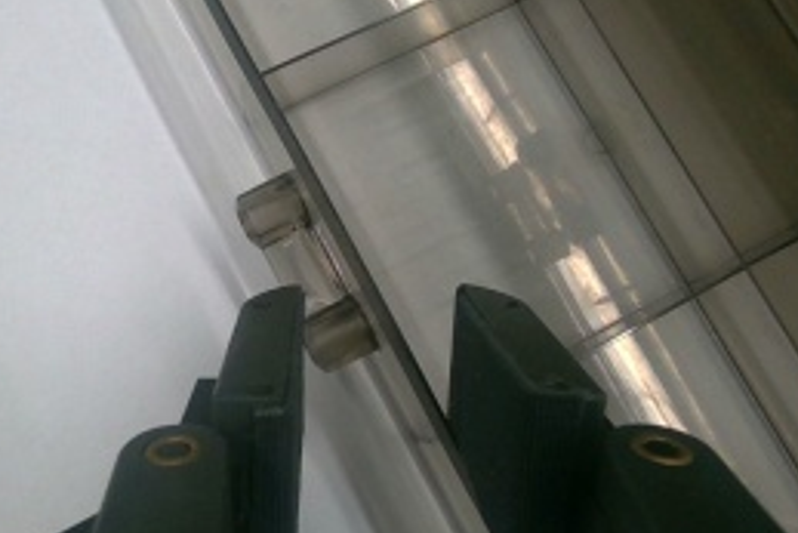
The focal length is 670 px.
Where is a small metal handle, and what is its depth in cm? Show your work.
Location: (343, 334)
Edge pixels: (260, 185), (350, 361)
Size in the image = √((350 − 260)² + (361 − 185)²) = 198 px
Real size ≈ 2.9 cm
Depth = focal length × real size / size in the image = 670 × 2.9 / 198 = 9.8 cm
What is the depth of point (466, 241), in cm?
13.9
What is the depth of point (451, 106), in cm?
14.4
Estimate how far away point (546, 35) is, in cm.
14.9
